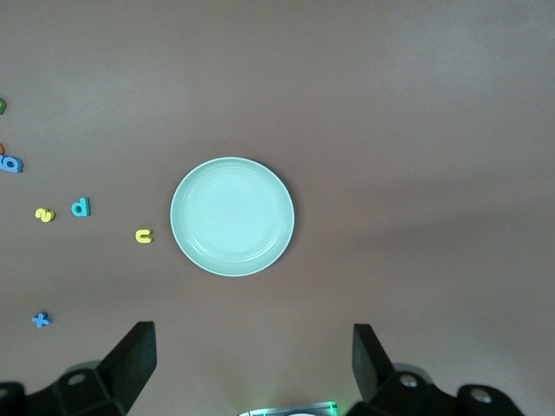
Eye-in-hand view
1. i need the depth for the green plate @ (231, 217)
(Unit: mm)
560 millimetres
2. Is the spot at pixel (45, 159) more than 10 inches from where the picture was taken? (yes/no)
yes
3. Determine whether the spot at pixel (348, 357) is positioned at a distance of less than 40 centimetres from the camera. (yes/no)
no
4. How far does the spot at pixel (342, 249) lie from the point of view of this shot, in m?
0.58 metres
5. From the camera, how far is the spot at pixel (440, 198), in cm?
56 centimetres
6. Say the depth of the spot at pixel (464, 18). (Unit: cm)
49 centimetres
